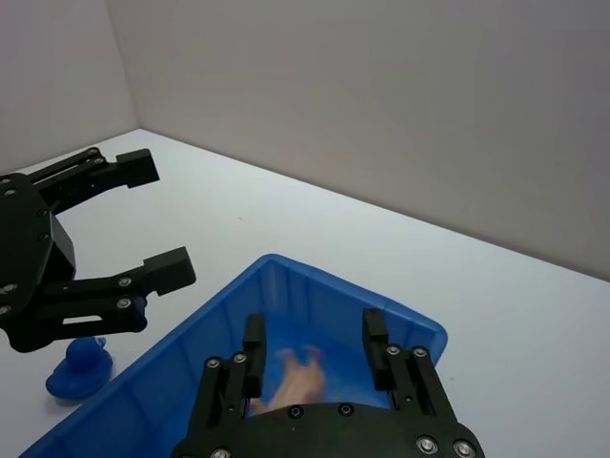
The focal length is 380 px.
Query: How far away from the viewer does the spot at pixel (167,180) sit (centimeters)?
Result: 63 cm
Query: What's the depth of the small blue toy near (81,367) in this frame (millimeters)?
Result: 315 mm
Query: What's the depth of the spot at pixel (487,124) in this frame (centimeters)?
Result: 41 cm
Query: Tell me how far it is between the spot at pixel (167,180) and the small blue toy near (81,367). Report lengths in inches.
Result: 15 in
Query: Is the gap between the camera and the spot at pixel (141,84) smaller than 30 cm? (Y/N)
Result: N
